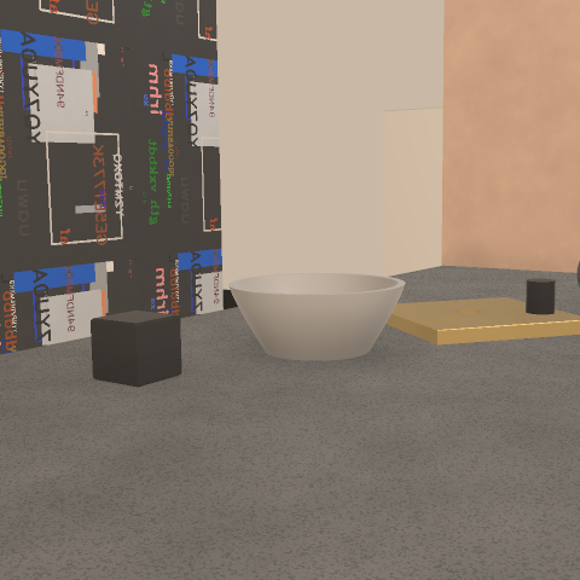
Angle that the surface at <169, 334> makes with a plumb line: 0 degrees
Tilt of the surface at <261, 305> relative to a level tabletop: 66 degrees
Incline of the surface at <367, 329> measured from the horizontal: 60 degrees
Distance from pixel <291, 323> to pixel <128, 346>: 4 inches
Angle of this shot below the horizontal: 8 degrees
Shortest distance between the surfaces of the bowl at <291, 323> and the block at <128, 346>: 2 inches
